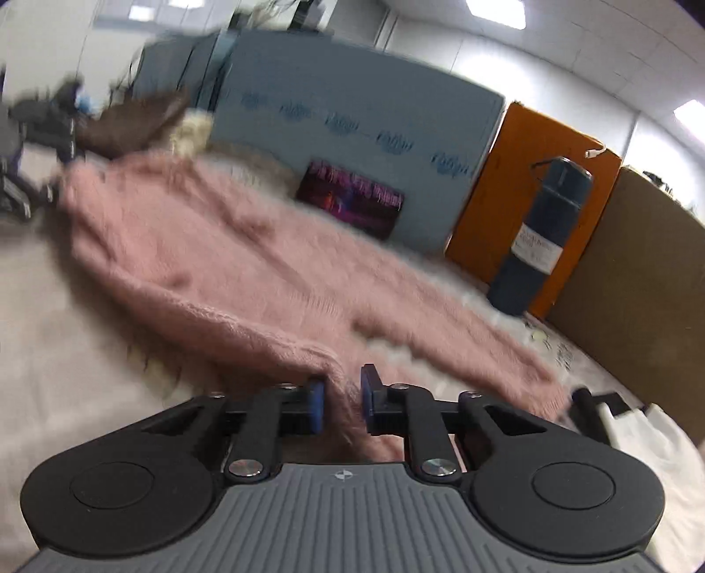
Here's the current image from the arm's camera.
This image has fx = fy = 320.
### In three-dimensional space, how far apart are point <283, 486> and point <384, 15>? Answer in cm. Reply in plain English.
The distance of point <283, 486> from point <384, 15> is about 477.9 centimeters.

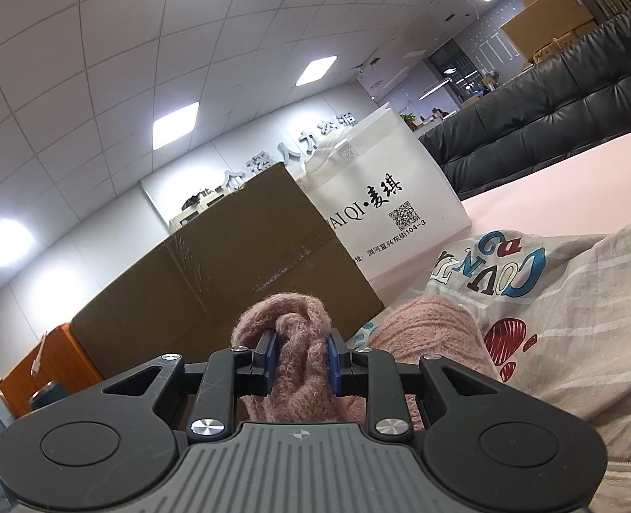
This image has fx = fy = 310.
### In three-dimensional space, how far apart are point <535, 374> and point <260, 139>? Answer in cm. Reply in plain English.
The distance of point <535, 374> from point <260, 139> is about 467.1 centimeters.

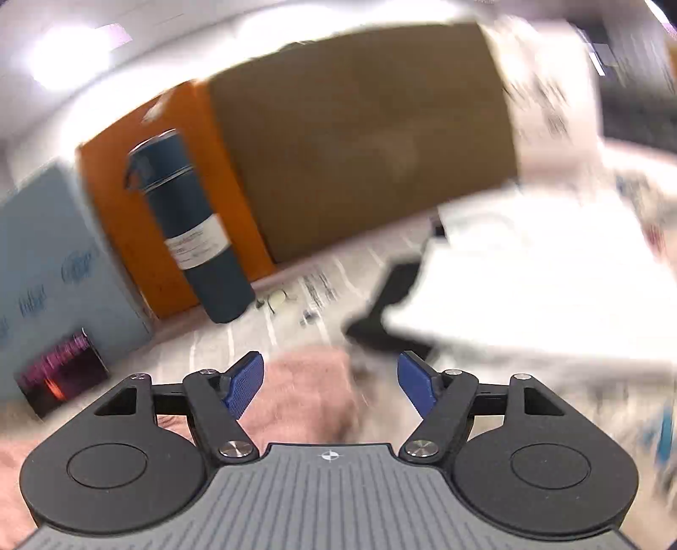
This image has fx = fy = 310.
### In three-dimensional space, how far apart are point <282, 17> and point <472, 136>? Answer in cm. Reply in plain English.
The distance of point <282, 17> from point <472, 136> is about 399.0 centimeters.

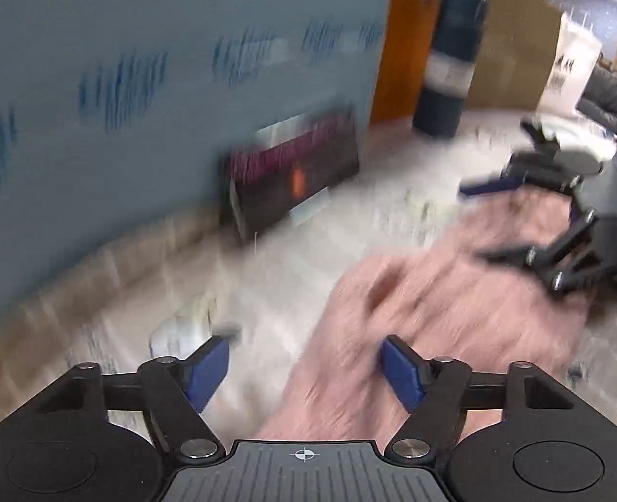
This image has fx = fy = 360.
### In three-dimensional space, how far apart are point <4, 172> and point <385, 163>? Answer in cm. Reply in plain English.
The distance of point <4, 172> from point <385, 163> is about 36.7 centimeters.

